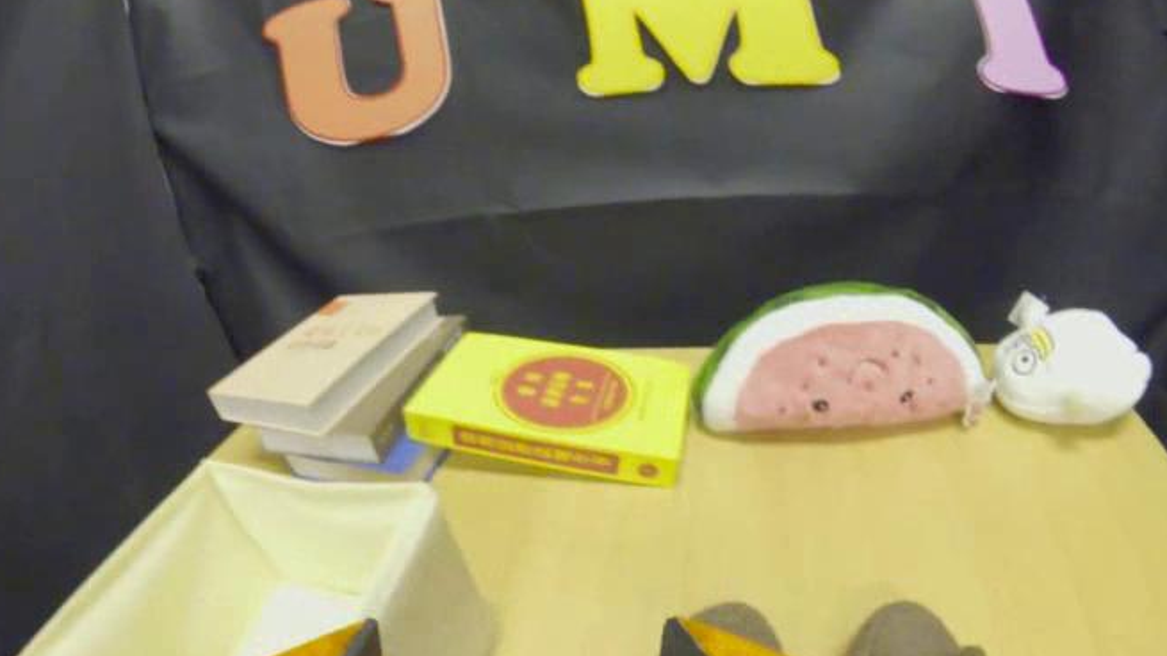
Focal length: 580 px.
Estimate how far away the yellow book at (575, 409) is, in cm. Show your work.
True span ≈ 27.0 cm
Opposite edges: (418, 387), (688, 425)
Apparent span = √((688 − 418)² + (425 − 387)²) = 273 px
Depth = focal length × true span / apparent span = 580 × 27.0 / 273 = 57.4 cm
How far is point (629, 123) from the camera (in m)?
0.718
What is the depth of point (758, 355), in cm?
52.1
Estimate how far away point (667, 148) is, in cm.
72.2
